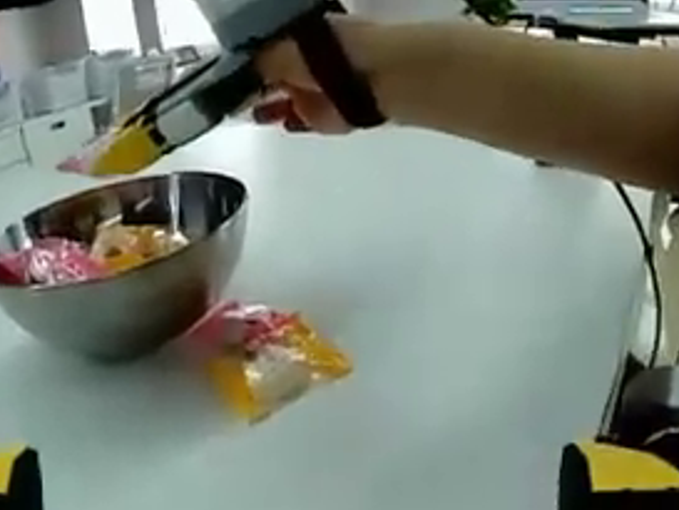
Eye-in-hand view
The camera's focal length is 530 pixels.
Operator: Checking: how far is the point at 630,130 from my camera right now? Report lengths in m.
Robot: 0.260 m.
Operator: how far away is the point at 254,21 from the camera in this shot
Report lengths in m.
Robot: 0.265 m.
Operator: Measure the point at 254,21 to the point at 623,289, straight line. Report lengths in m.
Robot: 0.303 m.
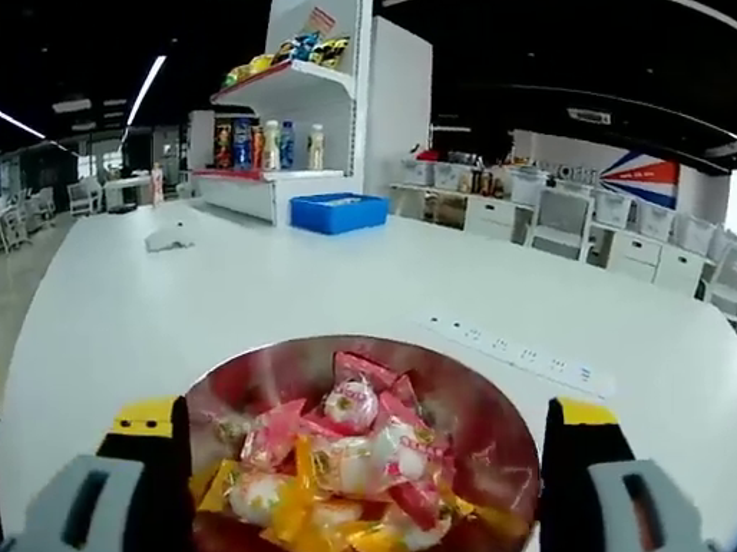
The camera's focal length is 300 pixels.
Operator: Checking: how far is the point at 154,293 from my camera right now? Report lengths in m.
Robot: 0.432 m.
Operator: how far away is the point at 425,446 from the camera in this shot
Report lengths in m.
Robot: 0.152 m.
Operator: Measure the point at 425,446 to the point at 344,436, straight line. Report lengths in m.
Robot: 0.047 m.
